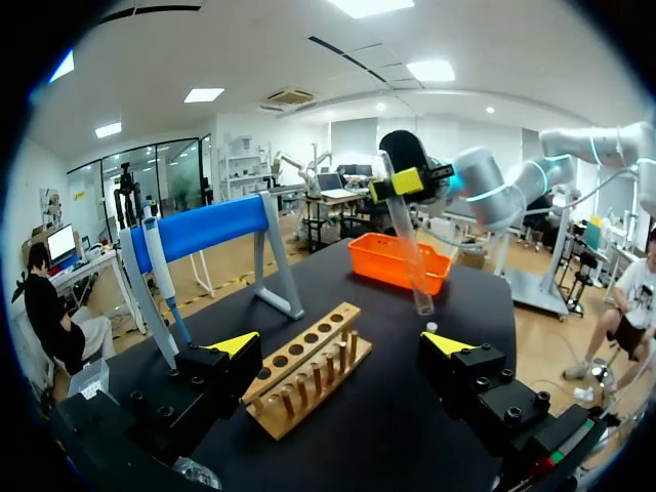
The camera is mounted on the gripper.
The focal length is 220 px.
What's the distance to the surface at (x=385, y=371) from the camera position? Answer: The camera is 0.33 meters from the surface at (x=385, y=371).
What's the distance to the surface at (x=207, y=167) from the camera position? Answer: The camera is 4.55 meters from the surface at (x=207, y=167).
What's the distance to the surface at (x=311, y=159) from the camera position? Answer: The camera is 5.55 meters from the surface at (x=311, y=159).
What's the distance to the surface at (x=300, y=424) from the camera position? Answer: The camera is 0.24 meters from the surface at (x=300, y=424).
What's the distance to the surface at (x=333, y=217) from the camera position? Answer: The camera is 3.11 meters from the surface at (x=333, y=217).
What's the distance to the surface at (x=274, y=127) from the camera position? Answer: The camera is 4.53 meters from the surface at (x=274, y=127).
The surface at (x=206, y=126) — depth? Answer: About 3.80 meters from the camera.
